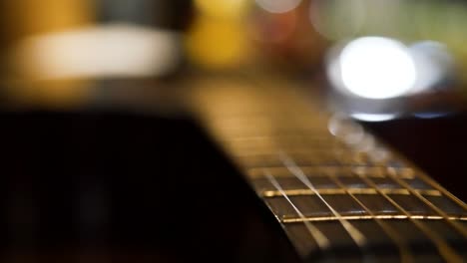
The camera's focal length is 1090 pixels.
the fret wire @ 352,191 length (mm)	44
